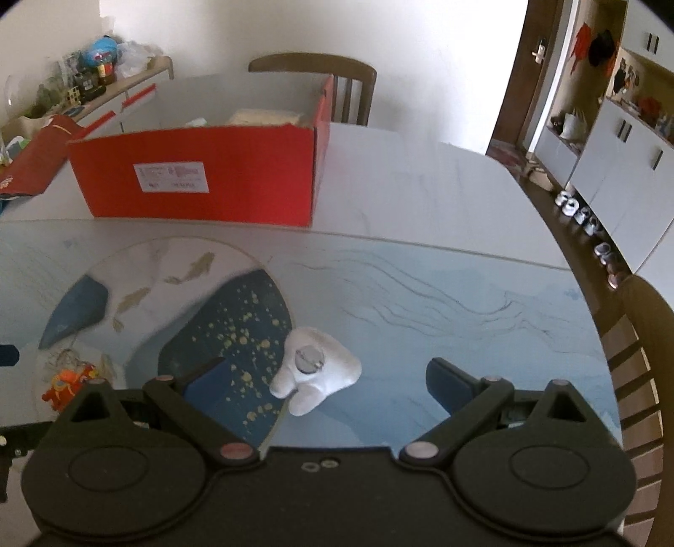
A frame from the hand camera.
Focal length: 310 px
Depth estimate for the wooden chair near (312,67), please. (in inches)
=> 35.0
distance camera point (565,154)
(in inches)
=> 71.1
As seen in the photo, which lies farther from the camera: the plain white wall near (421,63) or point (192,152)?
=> plain white wall near (421,63)
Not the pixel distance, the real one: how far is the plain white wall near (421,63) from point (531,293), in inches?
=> 38.9
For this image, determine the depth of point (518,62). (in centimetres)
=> 180.5
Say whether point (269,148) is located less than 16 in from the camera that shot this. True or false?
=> true
